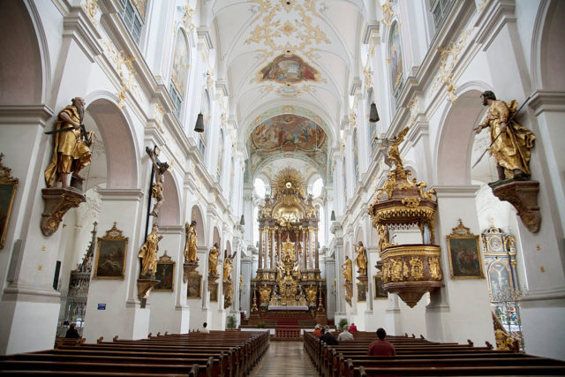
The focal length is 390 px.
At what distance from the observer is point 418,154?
896 cm

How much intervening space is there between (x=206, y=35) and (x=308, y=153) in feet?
55.4

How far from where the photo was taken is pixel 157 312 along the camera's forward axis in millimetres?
10883

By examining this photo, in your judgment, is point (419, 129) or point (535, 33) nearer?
point (535, 33)

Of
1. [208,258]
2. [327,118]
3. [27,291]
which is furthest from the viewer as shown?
[327,118]

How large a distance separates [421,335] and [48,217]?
7757 millimetres

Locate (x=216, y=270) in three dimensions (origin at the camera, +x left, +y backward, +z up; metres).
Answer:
(2.52, -15.01, -3.14)

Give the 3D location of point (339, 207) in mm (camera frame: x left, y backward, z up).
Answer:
(-3454, -23781, -1178)

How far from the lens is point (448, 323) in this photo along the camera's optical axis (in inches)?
289

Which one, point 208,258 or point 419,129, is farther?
point 208,258

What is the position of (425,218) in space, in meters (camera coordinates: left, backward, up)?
(-2.95, -8.10, -0.62)

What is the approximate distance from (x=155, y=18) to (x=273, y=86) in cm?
1303

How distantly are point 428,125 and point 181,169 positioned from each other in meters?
7.17

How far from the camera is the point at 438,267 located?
25.2ft

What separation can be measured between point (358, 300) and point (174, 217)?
352 inches

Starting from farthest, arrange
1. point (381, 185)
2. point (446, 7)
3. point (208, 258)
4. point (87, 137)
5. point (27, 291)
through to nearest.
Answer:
point (208, 258)
point (381, 185)
point (446, 7)
point (87, 137)
point (27, 291)

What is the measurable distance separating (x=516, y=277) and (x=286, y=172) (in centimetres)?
1872

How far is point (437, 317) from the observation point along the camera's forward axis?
762 cm

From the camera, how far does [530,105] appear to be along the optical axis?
4848mm

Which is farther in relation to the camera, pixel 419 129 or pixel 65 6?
pixel 419 129

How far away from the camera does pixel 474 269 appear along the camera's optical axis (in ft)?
24.9

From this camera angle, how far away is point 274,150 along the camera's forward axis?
29969 mm

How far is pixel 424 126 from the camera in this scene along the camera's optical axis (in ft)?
28.7
